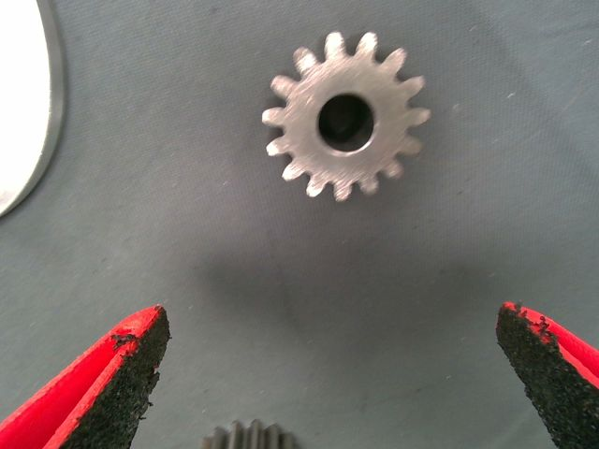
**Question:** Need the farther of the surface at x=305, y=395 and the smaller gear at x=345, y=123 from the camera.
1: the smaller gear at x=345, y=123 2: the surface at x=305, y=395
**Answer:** 2

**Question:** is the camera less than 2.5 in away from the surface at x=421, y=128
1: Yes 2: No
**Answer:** 2

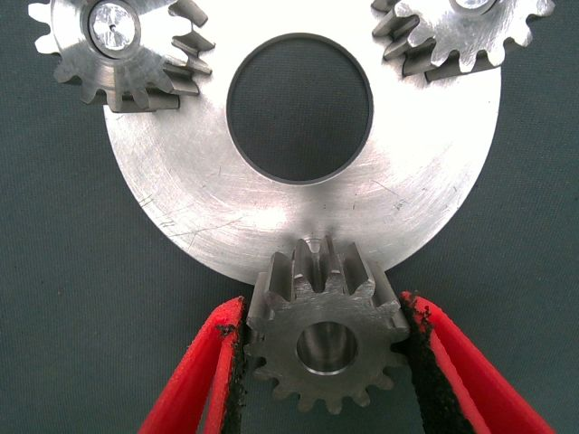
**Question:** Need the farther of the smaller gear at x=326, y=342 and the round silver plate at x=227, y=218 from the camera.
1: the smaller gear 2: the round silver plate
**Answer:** 2

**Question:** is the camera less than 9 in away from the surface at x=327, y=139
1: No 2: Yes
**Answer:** 2

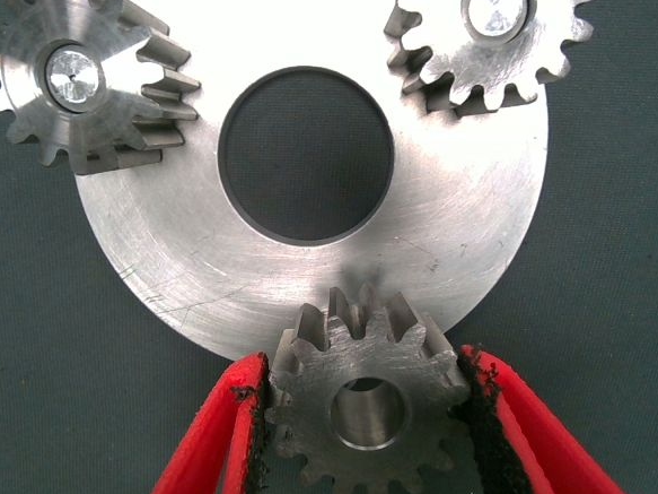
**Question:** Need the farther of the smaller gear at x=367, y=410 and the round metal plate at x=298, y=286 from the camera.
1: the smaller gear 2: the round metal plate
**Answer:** 2

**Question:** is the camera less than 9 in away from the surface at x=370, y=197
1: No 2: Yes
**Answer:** 2

